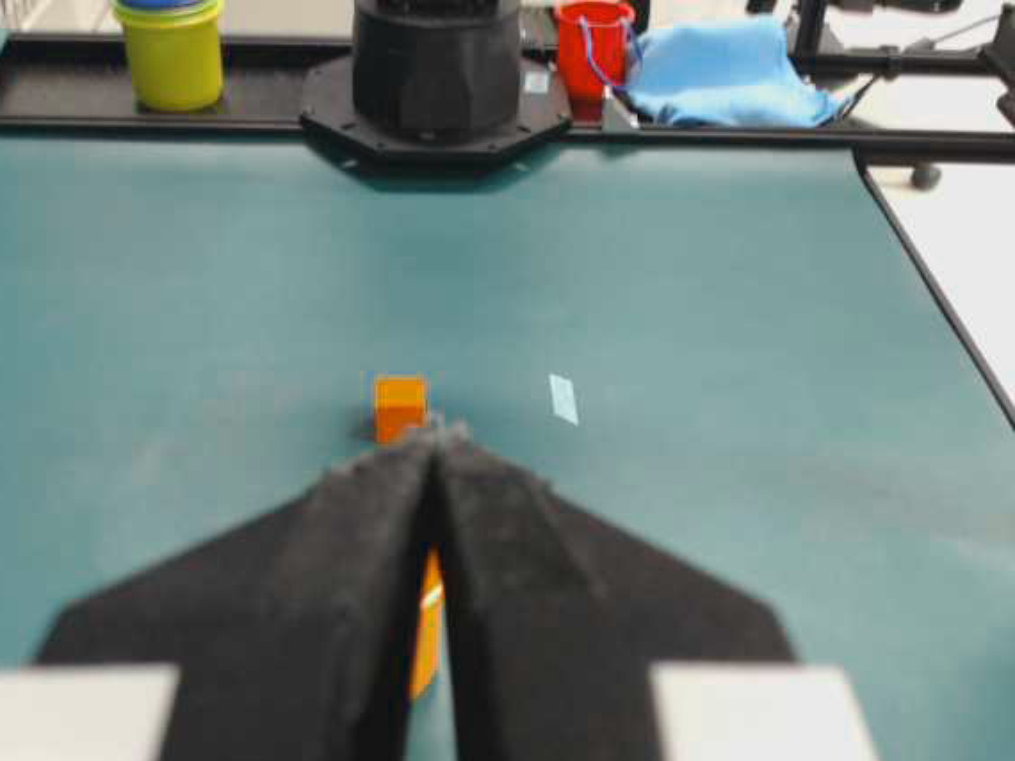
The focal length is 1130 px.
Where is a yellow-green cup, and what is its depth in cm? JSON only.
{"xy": [173, 49], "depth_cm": 94.1}
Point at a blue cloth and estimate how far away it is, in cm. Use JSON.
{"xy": [732, 72], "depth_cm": 101.4}
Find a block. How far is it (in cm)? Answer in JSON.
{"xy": [399, 407], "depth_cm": 57.3}
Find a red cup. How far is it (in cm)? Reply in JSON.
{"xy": [593, 45], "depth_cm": 103.0}
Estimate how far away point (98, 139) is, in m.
0.92
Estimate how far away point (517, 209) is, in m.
0.83
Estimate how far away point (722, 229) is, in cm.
81.6
